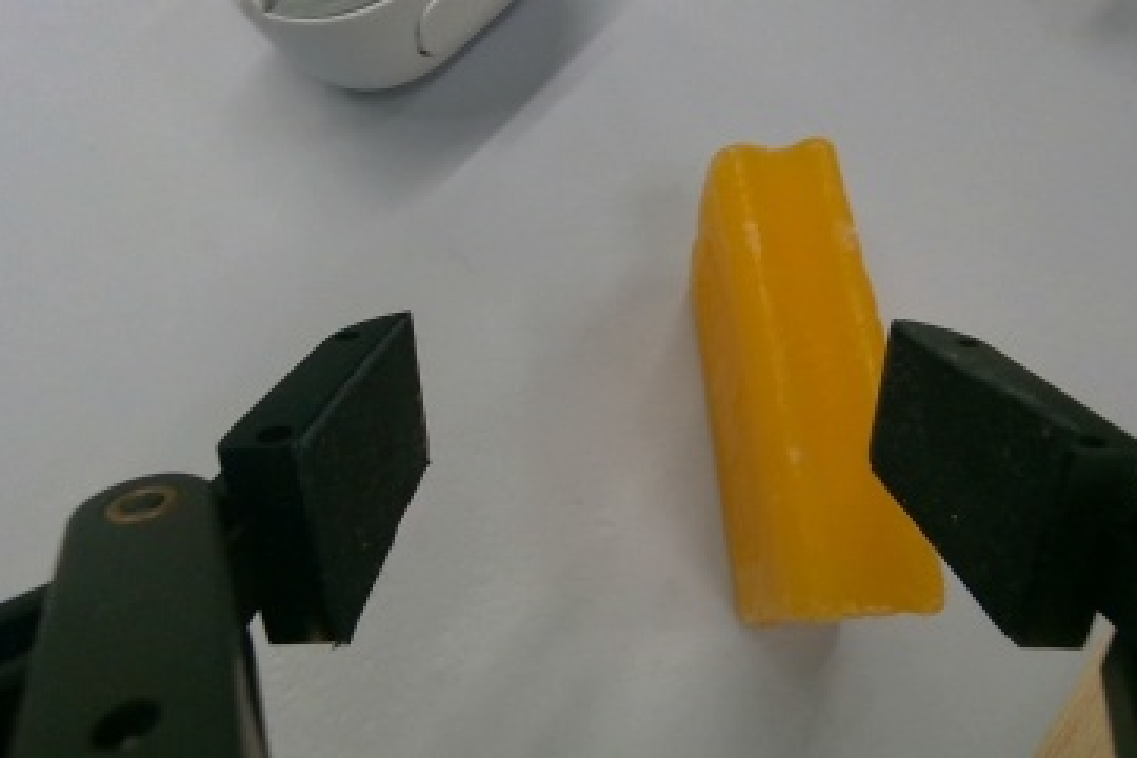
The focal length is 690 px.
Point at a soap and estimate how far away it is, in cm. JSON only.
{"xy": [832, 560], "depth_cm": 12.9}
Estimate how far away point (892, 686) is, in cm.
18.1
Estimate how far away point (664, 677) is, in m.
0.18
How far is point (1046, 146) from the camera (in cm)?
24.2
